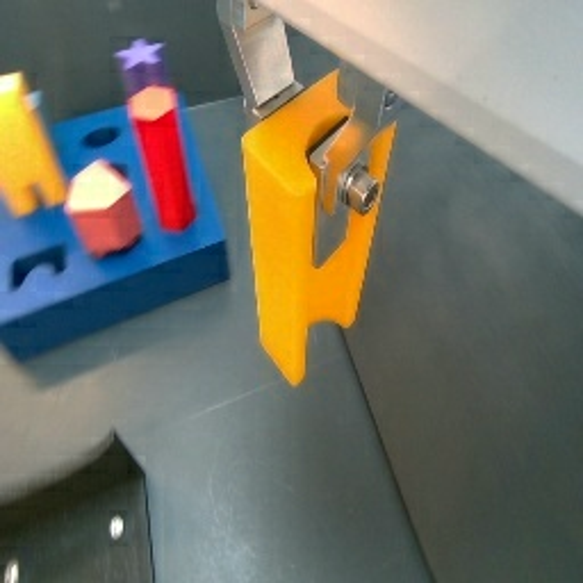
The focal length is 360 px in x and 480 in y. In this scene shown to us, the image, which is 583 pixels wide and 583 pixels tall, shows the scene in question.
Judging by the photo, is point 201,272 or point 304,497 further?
point 201,272

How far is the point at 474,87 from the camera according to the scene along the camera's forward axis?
6.4 cm

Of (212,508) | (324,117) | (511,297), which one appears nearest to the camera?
(324,117)

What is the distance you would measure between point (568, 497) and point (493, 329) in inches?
3.61

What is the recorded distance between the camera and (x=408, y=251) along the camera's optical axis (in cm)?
33.1

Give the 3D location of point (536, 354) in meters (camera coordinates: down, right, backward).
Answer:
(0.033, 0.176, -0.247)

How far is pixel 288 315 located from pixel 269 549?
0.637 ft

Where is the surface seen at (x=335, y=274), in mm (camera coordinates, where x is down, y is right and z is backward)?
(-6, 25, -172)

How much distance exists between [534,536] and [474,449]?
0.050 meters

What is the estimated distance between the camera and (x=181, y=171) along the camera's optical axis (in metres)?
0.338

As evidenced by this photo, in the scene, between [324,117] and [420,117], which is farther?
[420,117]

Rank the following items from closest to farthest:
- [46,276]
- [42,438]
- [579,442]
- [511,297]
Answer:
[579,442] → [511,297] → [42,438] → [46,276]

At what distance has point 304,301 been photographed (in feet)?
0.504

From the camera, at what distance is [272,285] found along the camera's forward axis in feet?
0.521

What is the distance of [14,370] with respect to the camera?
35.1 cm

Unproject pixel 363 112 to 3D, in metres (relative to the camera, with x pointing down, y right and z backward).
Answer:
(-0.041, 0.024, -0.108)

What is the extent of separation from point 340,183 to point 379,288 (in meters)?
0.240

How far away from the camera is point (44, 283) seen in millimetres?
338

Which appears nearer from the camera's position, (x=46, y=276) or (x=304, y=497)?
(x=304, y=497)

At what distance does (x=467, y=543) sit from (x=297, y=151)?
25.6cm

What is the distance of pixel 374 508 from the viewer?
0.985ft

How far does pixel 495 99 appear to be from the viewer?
0.203ft

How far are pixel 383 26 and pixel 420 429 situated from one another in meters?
0.274
